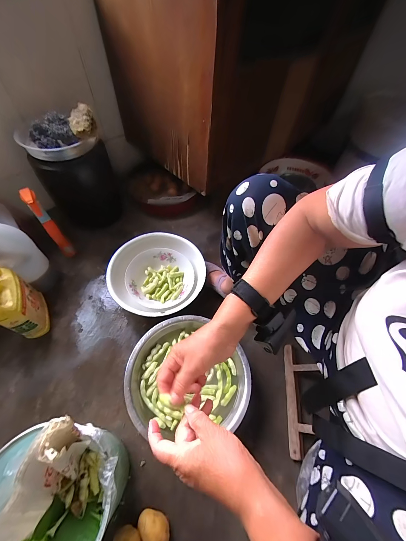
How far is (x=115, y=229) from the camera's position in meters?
0.894

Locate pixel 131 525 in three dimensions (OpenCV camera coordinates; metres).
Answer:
(-0.141, 0.504, 0.449)

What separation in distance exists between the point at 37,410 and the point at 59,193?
63.4cm

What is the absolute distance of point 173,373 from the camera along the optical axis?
0.308 metres

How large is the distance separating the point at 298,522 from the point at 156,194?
101.0cm

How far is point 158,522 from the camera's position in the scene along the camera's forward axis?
0.454 m

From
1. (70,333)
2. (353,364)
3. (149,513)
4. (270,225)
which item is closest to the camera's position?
(353,364)

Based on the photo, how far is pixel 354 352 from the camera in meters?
0.302

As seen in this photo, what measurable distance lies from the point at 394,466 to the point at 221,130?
911 mm

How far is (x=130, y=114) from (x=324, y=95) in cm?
83.8

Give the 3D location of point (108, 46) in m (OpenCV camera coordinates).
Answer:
(-0.304, -0.726, 0.736)

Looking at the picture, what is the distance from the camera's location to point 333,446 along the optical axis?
1.087ft

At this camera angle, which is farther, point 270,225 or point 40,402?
point 40,402

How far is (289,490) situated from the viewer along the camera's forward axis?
52.3cm

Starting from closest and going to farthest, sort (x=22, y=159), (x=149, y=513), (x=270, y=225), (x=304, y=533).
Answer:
1. (x=304, y=533)
2. (x=270, y=225)
3. (x=149, y=513)
4. (x=22, y=159)

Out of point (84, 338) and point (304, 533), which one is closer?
point (304, 533)

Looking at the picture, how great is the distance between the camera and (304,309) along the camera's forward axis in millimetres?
428

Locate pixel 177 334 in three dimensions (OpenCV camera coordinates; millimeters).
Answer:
(-74, 187, 663)

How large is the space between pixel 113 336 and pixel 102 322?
2.39 inches

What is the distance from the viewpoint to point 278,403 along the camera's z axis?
628 millimetres

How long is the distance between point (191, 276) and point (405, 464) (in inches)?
23.26

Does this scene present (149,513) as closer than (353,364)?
No

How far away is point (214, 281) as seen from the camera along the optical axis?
0.749 metres
